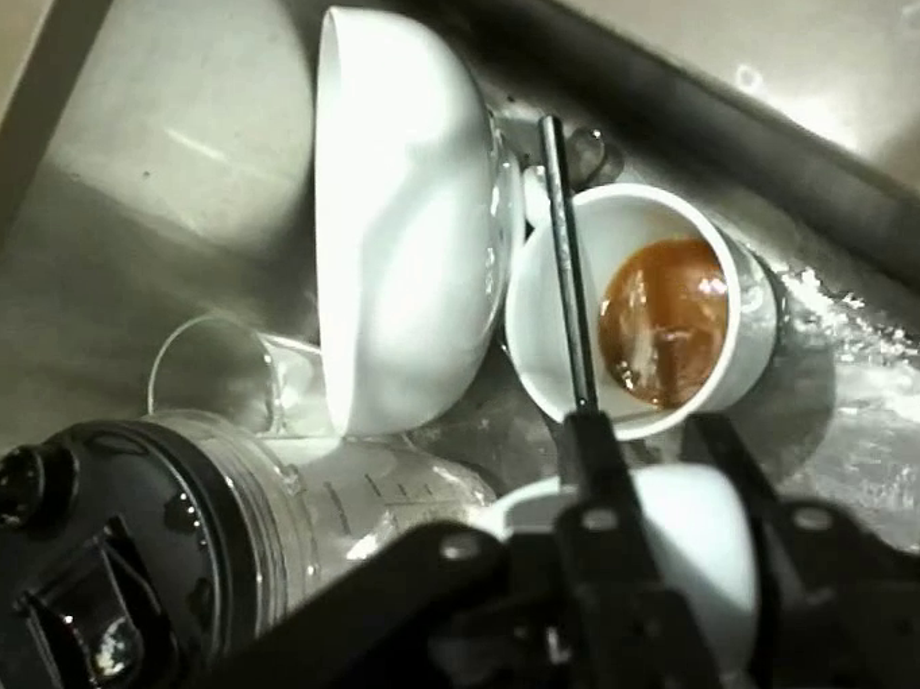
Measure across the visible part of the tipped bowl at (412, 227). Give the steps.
Actual span ≈ 14.1 cm
Edges: (414, 22), (414, 428)
Apparent span = 428 - 22 = 406 px
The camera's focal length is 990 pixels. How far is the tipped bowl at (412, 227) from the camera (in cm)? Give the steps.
Depth = focal length × actual span / apparent span = 990 × 14.1 / 406 = 34.4 cm
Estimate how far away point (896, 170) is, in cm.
18.5
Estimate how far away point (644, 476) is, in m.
0.143
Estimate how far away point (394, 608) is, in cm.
10.8
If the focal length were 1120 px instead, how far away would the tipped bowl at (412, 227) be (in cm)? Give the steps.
Depth = focal length × actual span / apparent span = 1120 × 14.1 / 406 = 38.9 cm
